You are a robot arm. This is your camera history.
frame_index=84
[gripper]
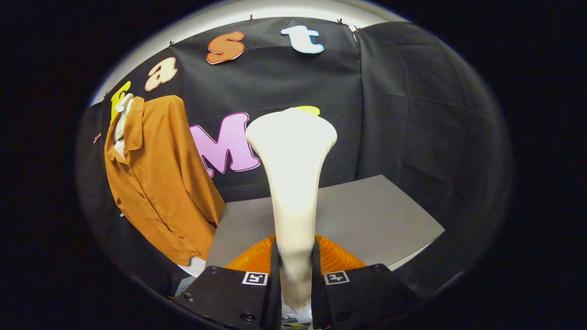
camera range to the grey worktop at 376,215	291 millimeters
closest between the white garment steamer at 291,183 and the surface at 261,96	The white garment steamer at 291,183
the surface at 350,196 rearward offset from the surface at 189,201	110 millimeters
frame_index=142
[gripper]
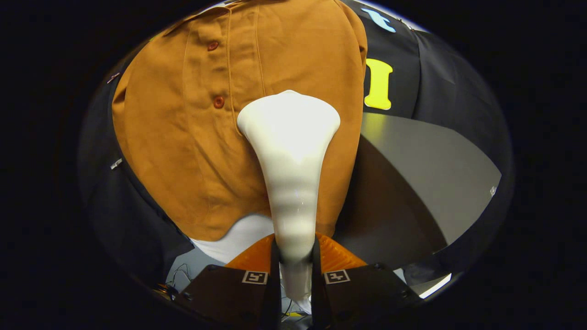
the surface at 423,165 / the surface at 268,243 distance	177 millimeters
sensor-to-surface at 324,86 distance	131 millimeters
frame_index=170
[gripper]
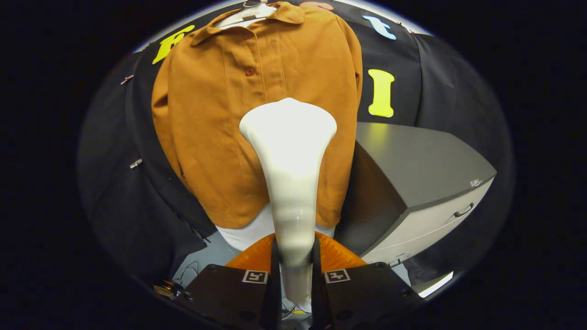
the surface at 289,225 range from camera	108 millimeters
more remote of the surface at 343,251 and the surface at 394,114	The surface at 394,114
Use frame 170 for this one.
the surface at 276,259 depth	90 millimeters
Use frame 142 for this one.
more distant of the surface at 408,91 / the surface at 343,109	The surface at 408,91
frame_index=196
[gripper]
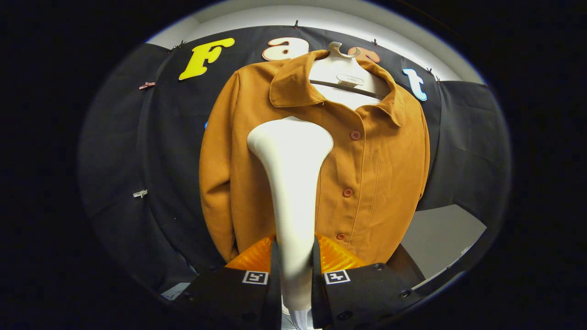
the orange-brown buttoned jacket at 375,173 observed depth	208 millimeters
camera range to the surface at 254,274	62 millimeters
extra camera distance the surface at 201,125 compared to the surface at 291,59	343 millimeters
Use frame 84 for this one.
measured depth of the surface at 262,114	633 millimeters
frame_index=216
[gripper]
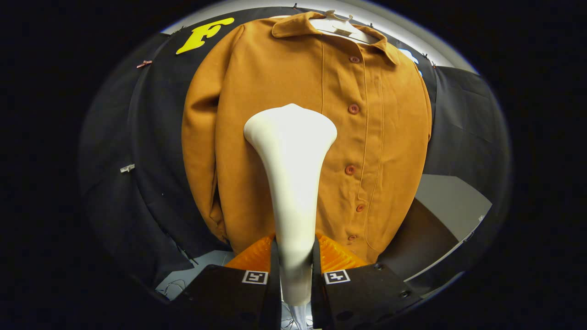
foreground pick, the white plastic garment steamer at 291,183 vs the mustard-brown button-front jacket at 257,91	The white plastic garment steamer
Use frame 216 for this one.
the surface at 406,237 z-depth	218 millimeters
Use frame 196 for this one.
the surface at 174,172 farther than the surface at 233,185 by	330 millimeters
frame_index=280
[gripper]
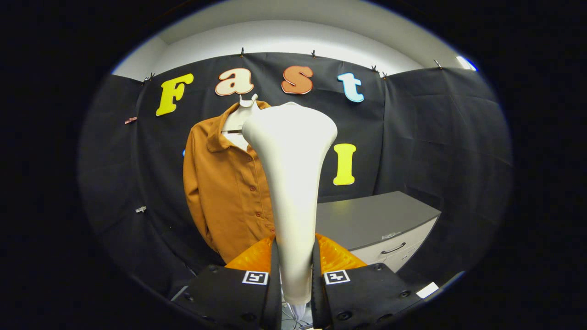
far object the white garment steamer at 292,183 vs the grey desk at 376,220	The grey desk
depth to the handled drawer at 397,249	352 millimeters
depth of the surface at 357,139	910 millimeters
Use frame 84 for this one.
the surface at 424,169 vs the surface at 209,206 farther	The surface at 424,169
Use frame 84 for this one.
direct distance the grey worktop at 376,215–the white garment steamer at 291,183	277 millimeters
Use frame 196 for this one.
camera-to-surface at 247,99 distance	185 millimeters
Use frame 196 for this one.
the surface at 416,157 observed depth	206 millimeters
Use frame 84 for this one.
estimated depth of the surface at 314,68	573 millimeters
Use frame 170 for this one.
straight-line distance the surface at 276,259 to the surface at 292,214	42 millimeters
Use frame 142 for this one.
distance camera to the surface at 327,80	128 millimeters
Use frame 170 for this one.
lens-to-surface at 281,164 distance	108 millimeters
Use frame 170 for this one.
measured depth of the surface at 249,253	95 millimeters
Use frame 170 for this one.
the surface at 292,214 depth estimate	108 millimeters
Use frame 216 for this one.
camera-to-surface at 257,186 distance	183 millimeters
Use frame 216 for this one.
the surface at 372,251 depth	244 millimeters
